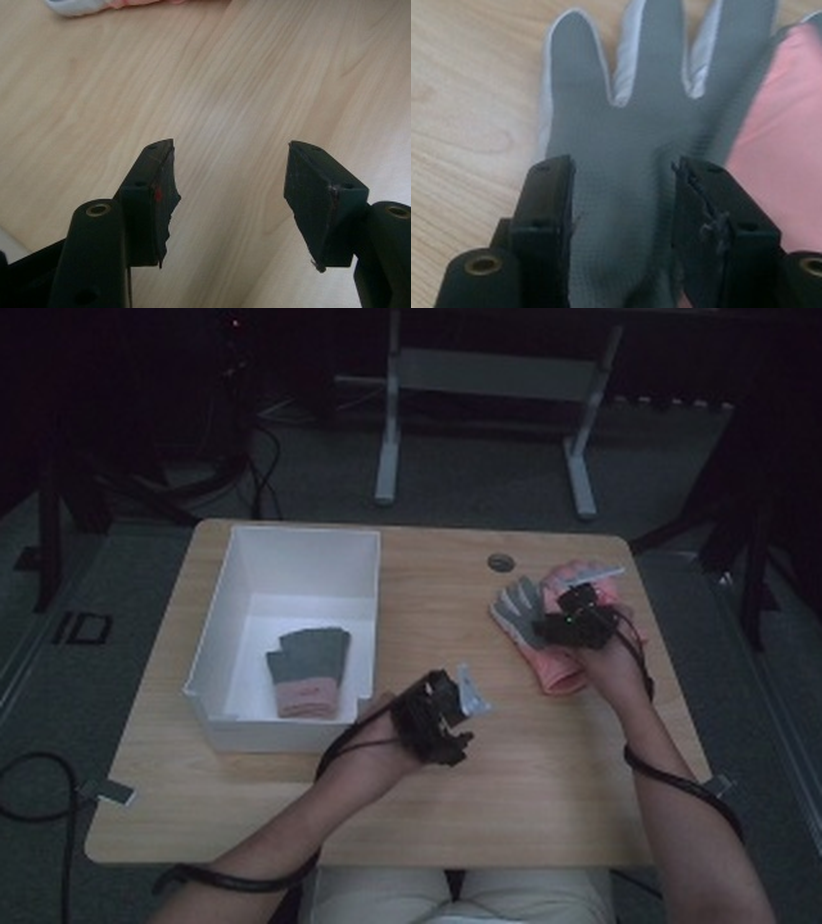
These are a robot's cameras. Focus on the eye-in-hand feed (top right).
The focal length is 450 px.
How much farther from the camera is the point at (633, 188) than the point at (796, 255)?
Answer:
~4.5 centimetres.
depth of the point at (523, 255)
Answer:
~7.4 centimetres.
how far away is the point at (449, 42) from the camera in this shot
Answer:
~19.3 centimetres.
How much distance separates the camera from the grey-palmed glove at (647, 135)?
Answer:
~13.5 centimetres.
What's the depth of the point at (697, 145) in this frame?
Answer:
~13.4 centimetres.
